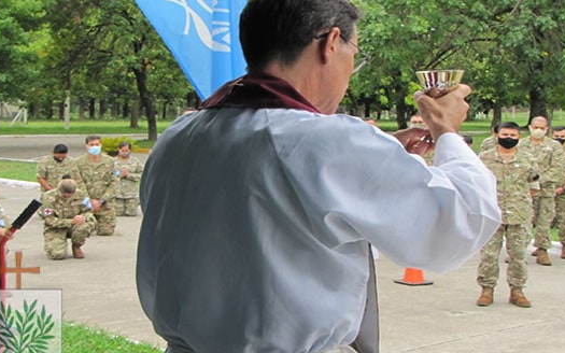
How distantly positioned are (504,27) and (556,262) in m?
8.44

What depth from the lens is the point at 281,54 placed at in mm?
1884

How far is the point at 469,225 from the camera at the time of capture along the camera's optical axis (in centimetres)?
175

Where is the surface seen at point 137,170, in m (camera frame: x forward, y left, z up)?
(16.68, 2.64, 0.11)

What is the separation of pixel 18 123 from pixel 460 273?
5670cm

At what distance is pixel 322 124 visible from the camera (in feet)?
5.66

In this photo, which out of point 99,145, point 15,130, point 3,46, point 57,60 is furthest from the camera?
point 15,130

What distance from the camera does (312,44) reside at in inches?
73.8

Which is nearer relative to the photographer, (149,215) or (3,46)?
(149,215)

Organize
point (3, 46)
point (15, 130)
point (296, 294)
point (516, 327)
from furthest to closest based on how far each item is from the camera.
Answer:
point (15, 130)
point (3, 46)
point (516, 327)
point (296, 294)

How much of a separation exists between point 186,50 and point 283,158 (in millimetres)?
2046

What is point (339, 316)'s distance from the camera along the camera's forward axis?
176cm

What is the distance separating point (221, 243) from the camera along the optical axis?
1.78 metres

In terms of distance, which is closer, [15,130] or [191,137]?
[191,137]

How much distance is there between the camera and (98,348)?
6.85m

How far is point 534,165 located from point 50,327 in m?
7.34

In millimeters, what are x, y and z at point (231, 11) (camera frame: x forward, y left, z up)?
(3786, 208, 679)

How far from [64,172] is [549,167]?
22.4 ft

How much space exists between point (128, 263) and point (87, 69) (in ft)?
81.3

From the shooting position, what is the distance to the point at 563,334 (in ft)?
26.5

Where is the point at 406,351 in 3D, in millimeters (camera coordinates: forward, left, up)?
(7400, -988, -1398)

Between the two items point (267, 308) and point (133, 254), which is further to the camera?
point (133, 254)

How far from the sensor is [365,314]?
1.89 m
